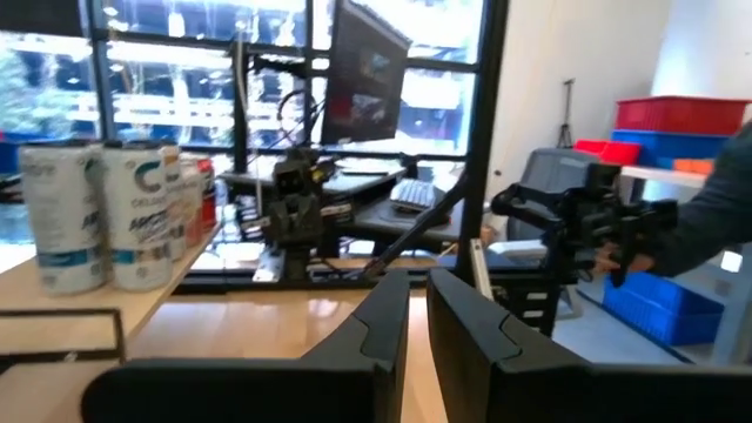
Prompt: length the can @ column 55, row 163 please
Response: 0.15 m

